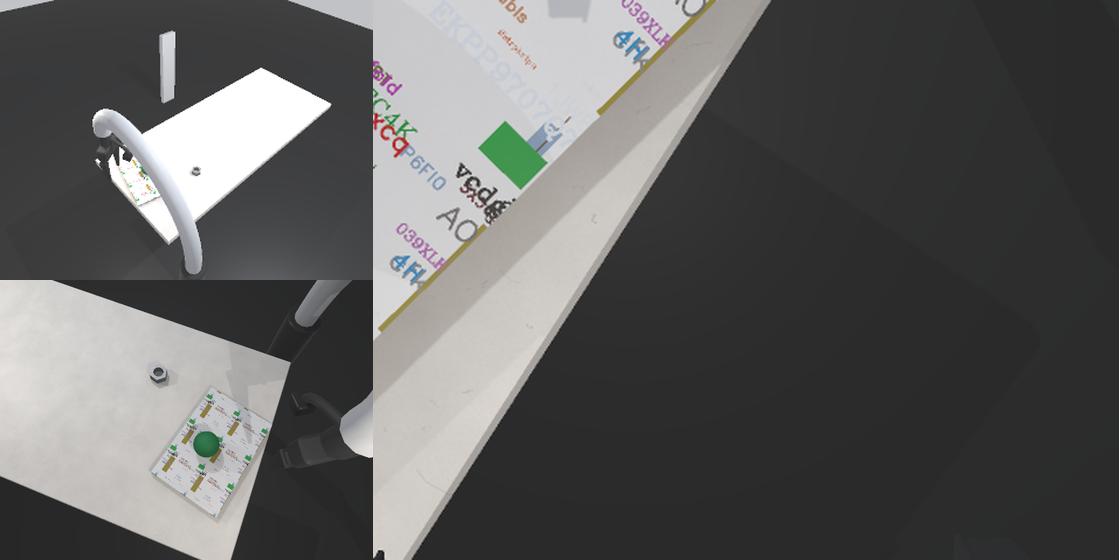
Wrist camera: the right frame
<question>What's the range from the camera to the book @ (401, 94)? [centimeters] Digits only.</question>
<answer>22.0</answer>
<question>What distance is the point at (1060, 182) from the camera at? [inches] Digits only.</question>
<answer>42.2</answer>
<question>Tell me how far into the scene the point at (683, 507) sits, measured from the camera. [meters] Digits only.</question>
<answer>1.129</answer>
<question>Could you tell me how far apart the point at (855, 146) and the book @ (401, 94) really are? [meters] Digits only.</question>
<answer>0.851</answer>
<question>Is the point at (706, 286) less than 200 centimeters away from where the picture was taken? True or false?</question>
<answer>true</answer>
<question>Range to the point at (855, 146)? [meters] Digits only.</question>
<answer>1.043</answer>
